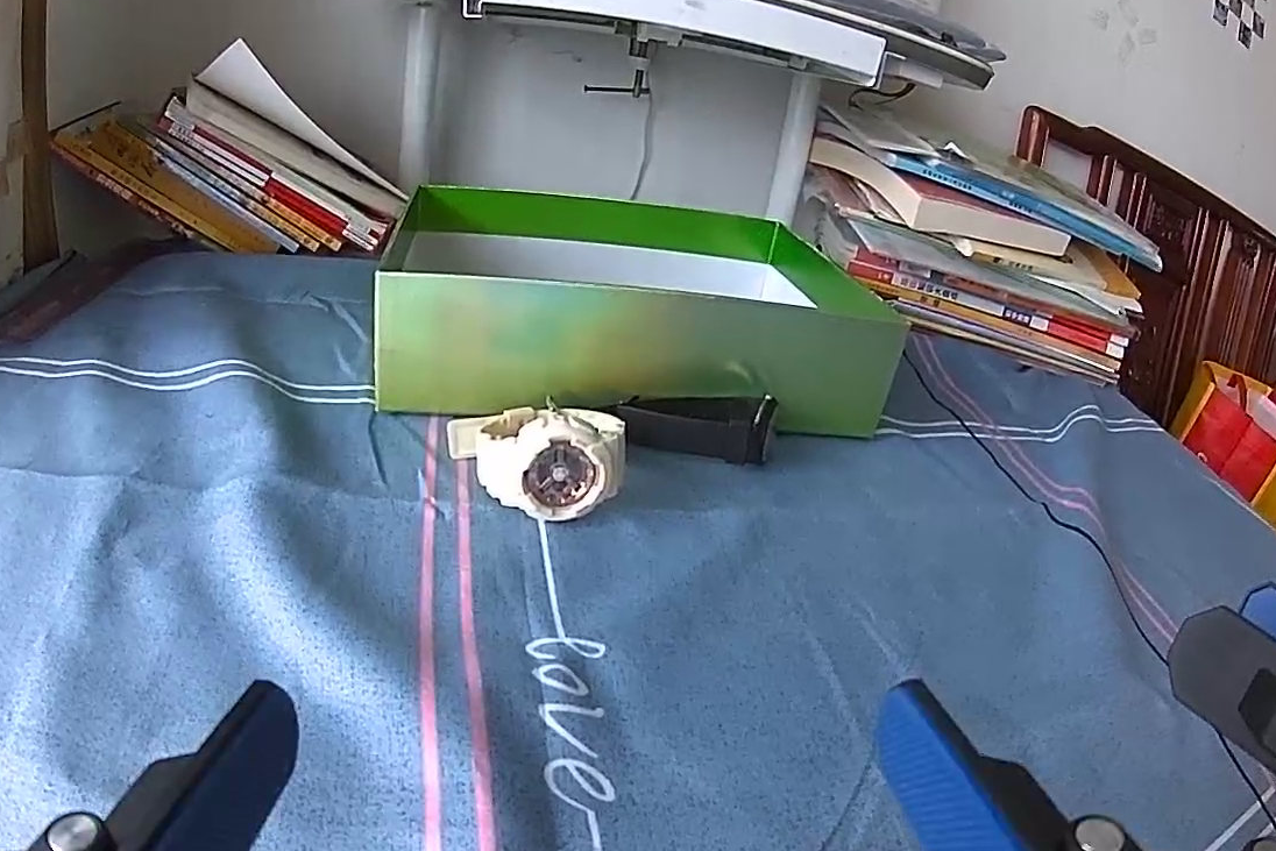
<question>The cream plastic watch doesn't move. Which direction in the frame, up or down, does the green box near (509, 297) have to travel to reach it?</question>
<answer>Down.</answer>
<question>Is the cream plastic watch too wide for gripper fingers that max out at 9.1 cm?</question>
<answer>No.</answer>
